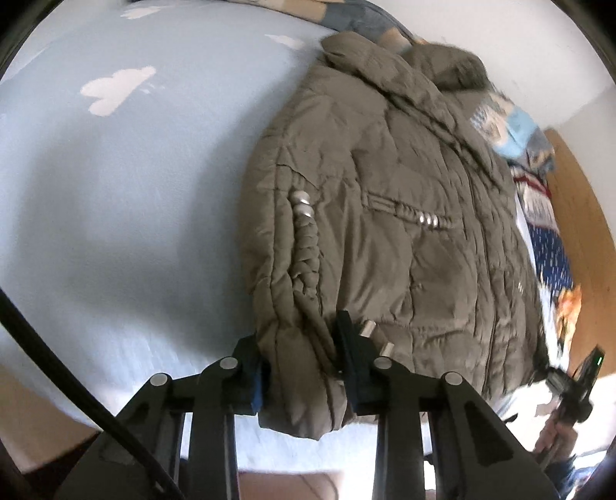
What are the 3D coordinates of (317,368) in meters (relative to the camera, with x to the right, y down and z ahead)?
(0.004, 0.045, 0.089)

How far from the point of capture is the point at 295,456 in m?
0.130

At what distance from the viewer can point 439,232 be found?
0.661 feet

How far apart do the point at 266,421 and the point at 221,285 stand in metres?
0.086

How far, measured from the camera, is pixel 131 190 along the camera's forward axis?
131 millimetres

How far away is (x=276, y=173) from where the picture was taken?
0.138 m

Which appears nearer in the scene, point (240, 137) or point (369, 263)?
point (369, 263)

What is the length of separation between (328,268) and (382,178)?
0.343 ft

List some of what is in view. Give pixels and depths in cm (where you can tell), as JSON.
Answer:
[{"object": "chest pocket", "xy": [408, 215], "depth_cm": 18.7}, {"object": "jacket", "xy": [385, 231], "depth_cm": 16.8}, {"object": "wooden panel", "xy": [581, 231]}, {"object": "light blue bedsheet", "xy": [135, 212], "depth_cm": 12.9}]

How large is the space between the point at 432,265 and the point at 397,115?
19.6 cm

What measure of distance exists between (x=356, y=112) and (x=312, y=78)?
6.5cm

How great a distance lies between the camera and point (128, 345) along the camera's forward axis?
0.104 m

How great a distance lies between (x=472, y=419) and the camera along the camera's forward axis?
4.5cm

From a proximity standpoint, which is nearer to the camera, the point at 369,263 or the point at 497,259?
the point at 369,263

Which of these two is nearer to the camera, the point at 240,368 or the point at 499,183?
the point at 240,368

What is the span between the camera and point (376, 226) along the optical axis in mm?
165

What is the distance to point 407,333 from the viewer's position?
156 millimetres

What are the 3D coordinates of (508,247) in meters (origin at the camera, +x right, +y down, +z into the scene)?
(0.321, -0.016, 0.279)
